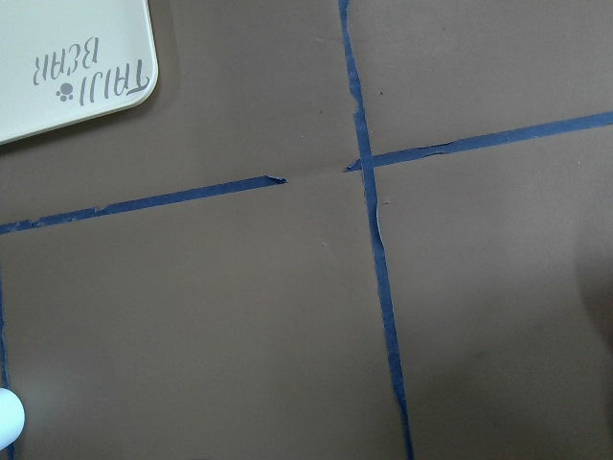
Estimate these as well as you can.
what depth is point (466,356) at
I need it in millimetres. That's 362 mm.
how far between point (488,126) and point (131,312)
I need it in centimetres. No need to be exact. It's about 36 cm.
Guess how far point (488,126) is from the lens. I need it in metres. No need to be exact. Looks like 0.37 m.
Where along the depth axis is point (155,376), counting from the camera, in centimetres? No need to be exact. The camera is 42 cm from point (155,376).
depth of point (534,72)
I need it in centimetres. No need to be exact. I'd say 36 cm.
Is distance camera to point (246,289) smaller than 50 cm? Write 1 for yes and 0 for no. 1
